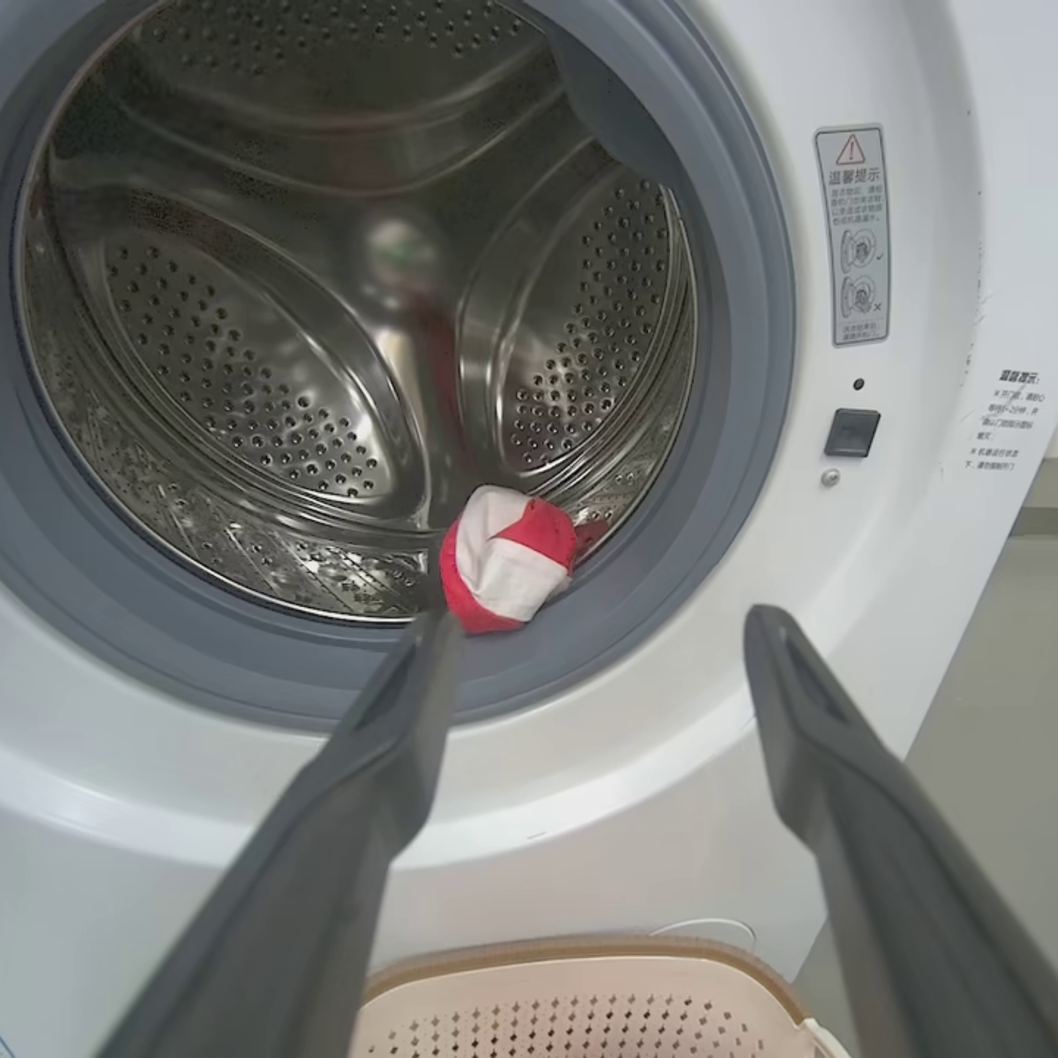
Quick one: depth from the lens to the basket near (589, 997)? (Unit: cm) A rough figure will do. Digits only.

44

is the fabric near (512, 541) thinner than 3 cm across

no

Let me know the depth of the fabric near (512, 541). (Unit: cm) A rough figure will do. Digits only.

39

